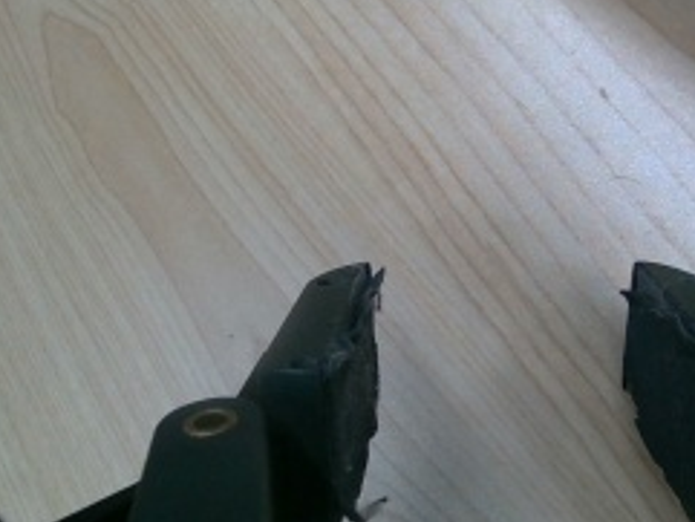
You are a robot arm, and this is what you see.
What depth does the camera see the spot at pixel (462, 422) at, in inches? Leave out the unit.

4.9

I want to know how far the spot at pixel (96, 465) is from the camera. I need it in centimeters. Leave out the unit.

16.6

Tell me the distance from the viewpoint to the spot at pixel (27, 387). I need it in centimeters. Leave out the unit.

18.1

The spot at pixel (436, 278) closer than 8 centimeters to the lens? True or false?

false

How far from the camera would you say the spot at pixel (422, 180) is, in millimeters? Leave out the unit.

140

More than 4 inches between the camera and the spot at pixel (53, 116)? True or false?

true

